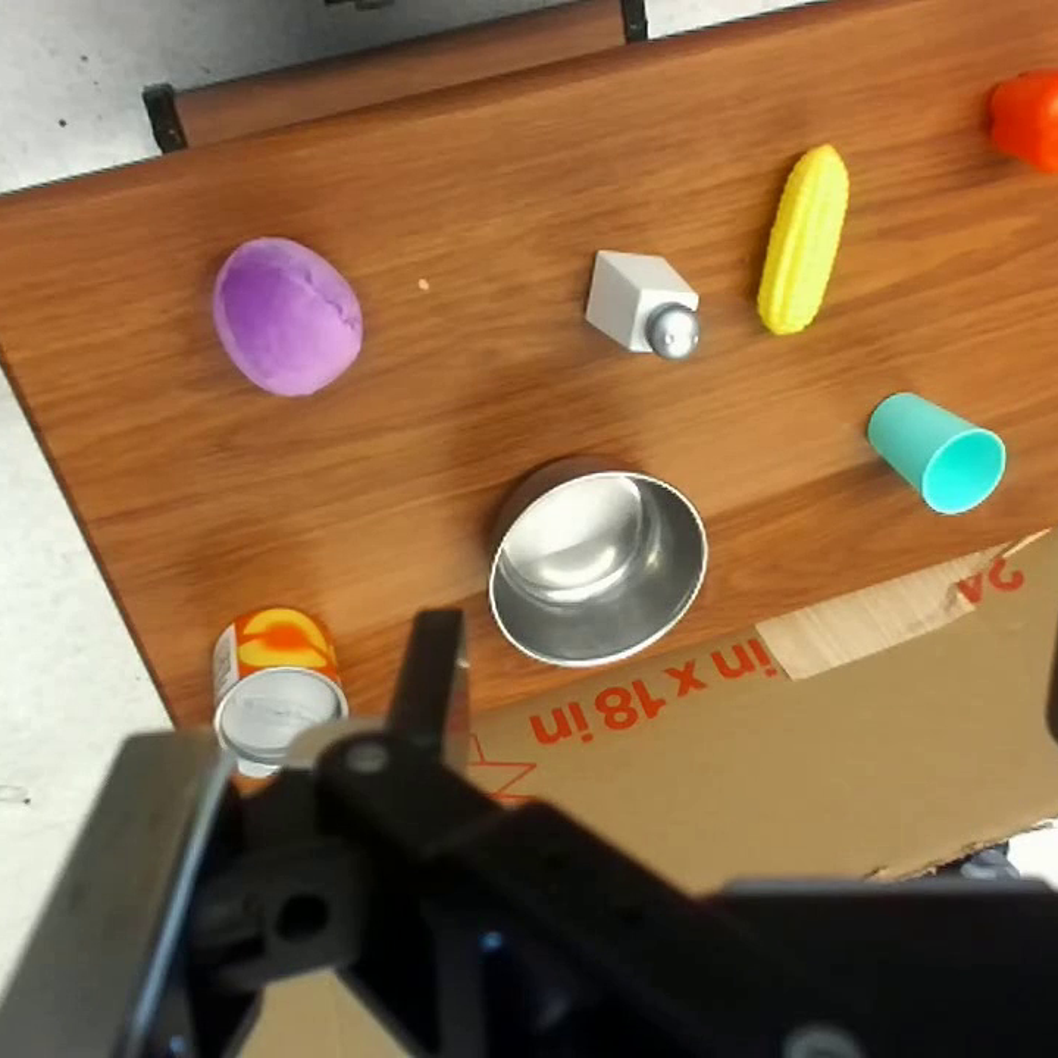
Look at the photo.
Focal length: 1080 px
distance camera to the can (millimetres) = 538
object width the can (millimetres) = 61
